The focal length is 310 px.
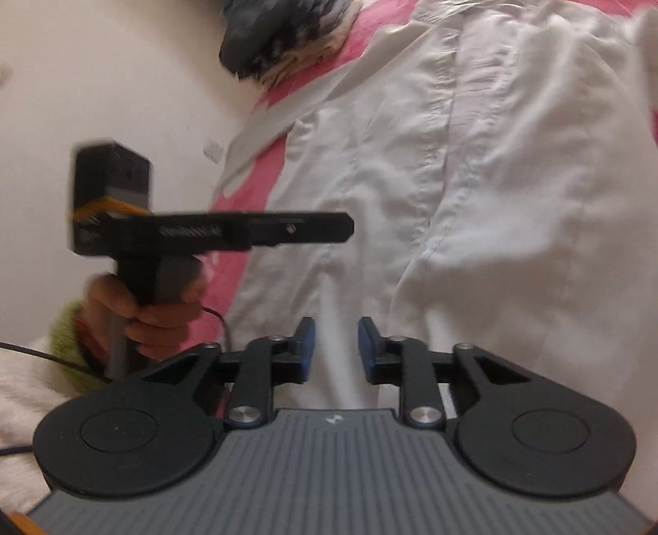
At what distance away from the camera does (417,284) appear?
0.229 m

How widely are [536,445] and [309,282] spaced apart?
27.1cm

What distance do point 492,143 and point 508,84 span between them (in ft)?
0.304

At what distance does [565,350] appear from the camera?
0.448ft

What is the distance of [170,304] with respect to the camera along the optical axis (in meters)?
0.193

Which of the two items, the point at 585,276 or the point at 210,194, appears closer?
the point at 585,276

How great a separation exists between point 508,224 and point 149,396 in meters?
0.226

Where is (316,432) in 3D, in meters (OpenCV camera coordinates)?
(-0.004, 0.033, 0.055)

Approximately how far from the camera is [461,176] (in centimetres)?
24.0

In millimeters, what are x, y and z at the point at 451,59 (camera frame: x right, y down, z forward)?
(152, -275, 314)

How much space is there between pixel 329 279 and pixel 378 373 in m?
0.195

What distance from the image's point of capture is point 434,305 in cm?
21.3

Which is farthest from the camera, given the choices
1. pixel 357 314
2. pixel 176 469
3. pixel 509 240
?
pixel 357 314

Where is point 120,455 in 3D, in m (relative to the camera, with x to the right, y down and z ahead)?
(-0.041, 0.036, 0.039)

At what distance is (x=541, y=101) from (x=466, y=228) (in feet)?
0.512

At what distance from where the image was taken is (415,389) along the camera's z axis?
7.0 cm

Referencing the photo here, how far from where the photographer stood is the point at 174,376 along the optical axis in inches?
3.01

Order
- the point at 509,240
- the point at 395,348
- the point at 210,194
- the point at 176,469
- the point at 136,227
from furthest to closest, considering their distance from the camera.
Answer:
the point at 210,194 → the point at 509,240 → the point at 136,227 → the point at 395,348 → the point at 176,469

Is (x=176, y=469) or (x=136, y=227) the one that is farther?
(x=136, y=227)

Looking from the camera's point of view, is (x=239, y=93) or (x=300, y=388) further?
(x=239, y=93)

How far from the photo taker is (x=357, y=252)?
0.281 metres

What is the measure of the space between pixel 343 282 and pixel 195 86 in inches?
59.52

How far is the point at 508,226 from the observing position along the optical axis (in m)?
0.195
